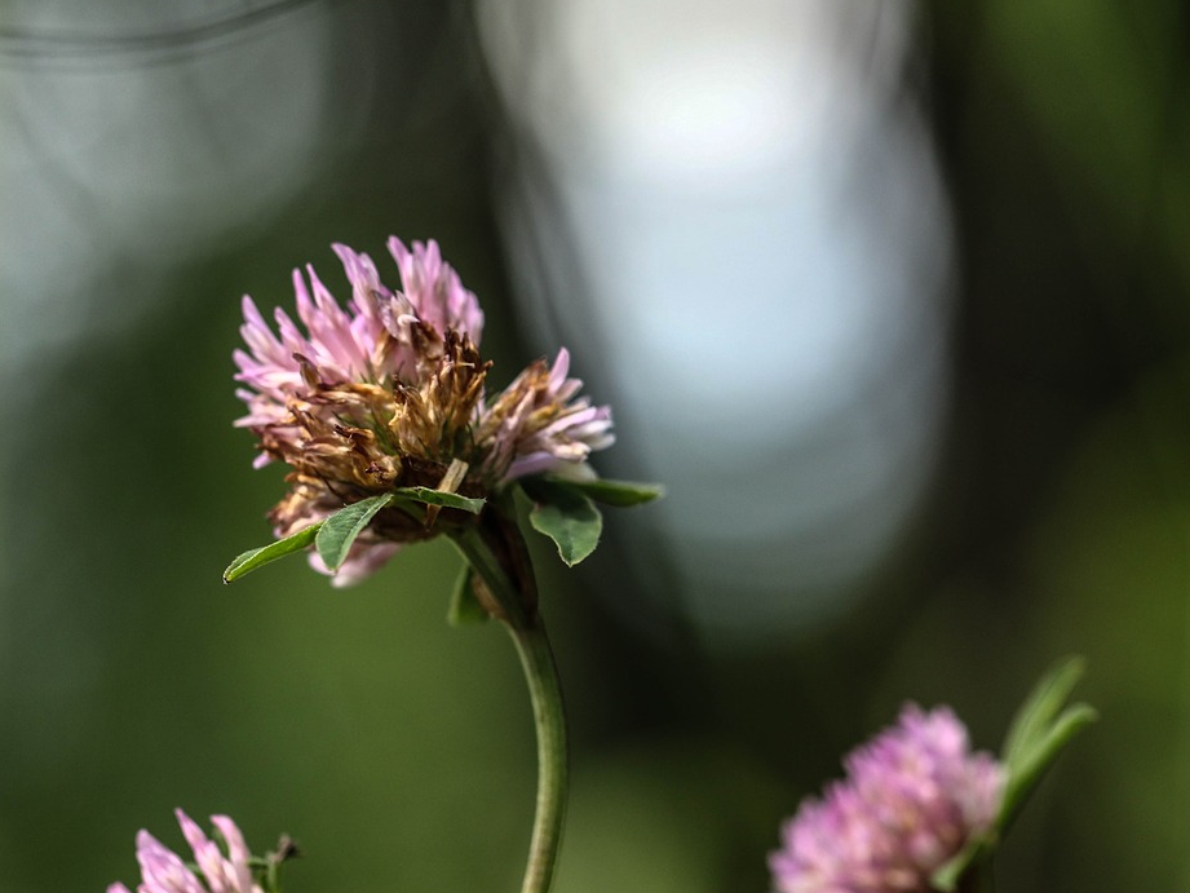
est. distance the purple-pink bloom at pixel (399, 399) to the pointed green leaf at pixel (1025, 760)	0.06 meters
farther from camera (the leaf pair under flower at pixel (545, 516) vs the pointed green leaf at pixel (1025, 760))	the pointed green leaf
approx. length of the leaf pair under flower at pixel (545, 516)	0.03 meters
